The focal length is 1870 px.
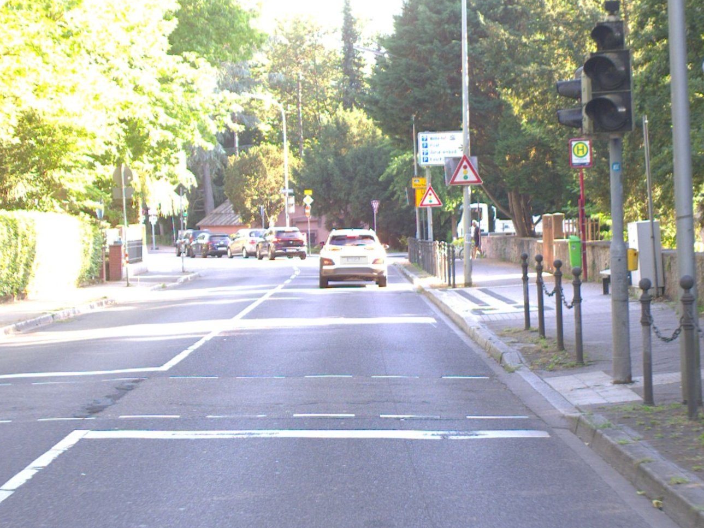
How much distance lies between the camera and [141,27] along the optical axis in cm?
4231

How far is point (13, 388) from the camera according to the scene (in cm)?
1927

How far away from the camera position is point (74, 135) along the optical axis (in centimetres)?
5526

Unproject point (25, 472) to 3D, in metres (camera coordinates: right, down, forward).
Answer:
(-2.10, 1.33, 12.07)

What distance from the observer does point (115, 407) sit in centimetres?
1659

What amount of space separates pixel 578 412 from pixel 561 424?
2.42ft

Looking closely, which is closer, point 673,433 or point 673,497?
point 673,497

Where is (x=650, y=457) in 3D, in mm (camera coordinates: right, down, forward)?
(1904, 1225, 11930)

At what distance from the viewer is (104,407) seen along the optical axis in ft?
54.5

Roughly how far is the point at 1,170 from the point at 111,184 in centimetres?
1450

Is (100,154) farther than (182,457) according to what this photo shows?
Yes

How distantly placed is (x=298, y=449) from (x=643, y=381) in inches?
192

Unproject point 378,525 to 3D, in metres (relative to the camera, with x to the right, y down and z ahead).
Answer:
(0.14, 1.38, 9.93)

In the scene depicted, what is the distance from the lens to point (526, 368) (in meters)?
20.3

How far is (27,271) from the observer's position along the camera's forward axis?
42.2 m

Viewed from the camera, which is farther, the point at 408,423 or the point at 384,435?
the point at 408,423

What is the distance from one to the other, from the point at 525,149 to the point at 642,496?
55852mm

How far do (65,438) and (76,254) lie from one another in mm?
35125

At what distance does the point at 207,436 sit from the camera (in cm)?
1413

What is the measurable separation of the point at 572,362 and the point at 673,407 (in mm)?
4762

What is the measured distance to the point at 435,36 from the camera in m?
73.1

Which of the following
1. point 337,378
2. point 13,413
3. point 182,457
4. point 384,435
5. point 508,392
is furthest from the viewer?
point 337,378

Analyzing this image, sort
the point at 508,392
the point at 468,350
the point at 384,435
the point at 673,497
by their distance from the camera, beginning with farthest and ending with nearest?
the point at 468,350 → the point at 508,392 → the point at 384,435 → the point at 673,497
